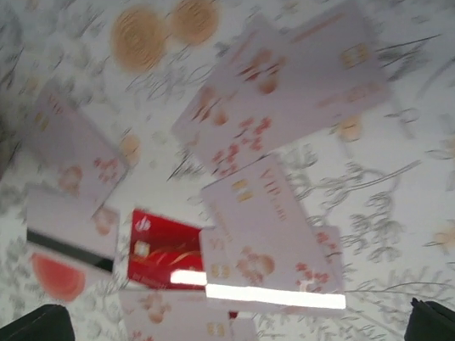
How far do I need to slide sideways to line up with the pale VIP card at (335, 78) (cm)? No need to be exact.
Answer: 5 cm to the right
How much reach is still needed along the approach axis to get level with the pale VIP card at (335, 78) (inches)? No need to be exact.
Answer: 5 in
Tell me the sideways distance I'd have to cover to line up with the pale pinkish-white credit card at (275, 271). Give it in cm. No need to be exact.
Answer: 2 cm to the right
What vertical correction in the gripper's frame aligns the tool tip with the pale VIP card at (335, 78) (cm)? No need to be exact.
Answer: 5 cm up
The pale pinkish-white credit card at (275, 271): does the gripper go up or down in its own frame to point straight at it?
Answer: down
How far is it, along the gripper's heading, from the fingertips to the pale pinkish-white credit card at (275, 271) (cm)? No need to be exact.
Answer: 11 cm
